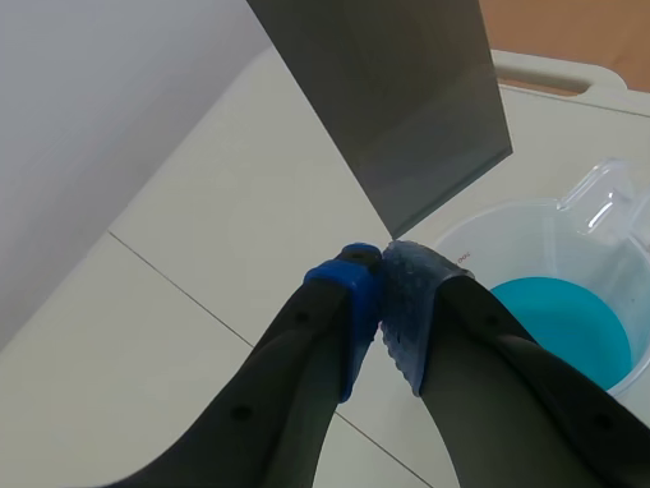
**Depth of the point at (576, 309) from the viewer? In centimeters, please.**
23.7 centimeters.

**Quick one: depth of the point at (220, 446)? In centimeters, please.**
6.4 centimeters.

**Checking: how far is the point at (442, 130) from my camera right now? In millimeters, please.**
130 millimeters.

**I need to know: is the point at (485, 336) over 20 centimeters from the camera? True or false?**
False.

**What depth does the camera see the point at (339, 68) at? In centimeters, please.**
10.8 centimeters.

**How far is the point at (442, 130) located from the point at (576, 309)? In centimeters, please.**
15.3 centimeters.

